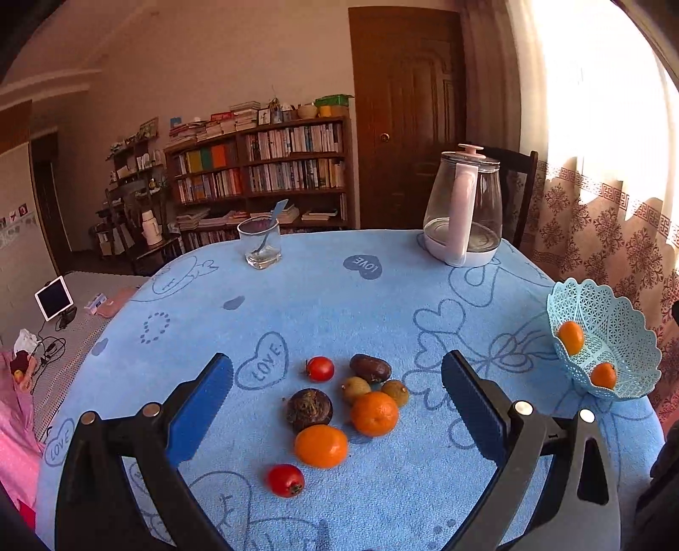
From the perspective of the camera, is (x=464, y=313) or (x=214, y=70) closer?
(x=464, y=313)

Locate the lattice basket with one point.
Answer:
(627, 321)

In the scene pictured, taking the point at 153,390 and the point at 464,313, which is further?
the point at 464,313

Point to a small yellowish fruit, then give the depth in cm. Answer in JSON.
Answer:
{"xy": [355, 389], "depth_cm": 21.7}

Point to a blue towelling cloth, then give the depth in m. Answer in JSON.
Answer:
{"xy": [339, 296], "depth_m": 0.364}

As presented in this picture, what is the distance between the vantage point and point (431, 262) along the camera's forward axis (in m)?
0.44

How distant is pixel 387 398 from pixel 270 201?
201.8 cm

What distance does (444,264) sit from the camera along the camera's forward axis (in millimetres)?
431

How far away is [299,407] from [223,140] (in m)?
2.15

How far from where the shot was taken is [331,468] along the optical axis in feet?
0.56

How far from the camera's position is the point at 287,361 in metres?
0.27

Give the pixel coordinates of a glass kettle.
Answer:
(462, 211)

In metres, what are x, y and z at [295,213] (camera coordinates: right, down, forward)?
(-0.329, -0.523, 2.013)

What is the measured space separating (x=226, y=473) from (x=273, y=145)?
197.9 centimetres

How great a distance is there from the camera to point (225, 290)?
0.39 meters

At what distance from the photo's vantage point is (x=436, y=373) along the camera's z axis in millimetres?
244

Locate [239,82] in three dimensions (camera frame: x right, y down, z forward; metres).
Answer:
(-0.782, -1.578, 1.547)

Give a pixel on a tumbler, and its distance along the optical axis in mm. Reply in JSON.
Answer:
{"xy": [260, 243], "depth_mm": 429}

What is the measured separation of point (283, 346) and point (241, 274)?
0.19 m

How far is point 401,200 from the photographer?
1.94m

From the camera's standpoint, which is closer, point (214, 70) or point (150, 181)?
point (214, 70)

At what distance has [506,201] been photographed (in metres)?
1.05
